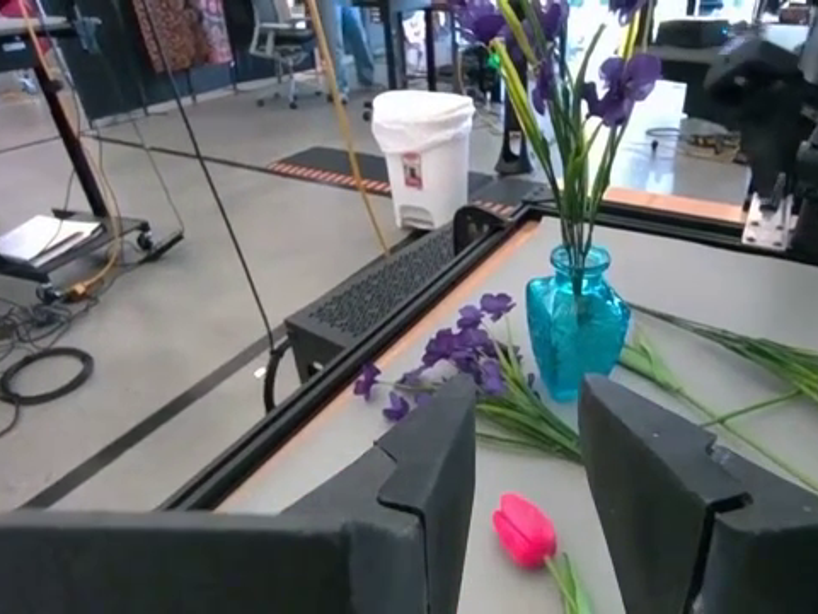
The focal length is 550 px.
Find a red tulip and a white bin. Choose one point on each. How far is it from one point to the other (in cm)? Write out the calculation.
Red tulip: at (524, 527), depth ≈ 33.7 cm
White bin: at (421, 118), depth ≈ 235.5 cm
Offset in the image plane ≈ 99.4 cm
Depth offset = 235.5 - 33.7 = 201.8 cm
Straight-line distance = √(offset in the image plane² + depth offset²) = √(99.4² + 201.8²) = 225.0 cm
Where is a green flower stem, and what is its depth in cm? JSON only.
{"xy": [796, 393], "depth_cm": 46.2}
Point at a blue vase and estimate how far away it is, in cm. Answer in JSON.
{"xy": [580, 321], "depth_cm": 42.2}
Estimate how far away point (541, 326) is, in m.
0.444
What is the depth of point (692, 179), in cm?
327.9
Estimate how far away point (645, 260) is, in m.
0.663
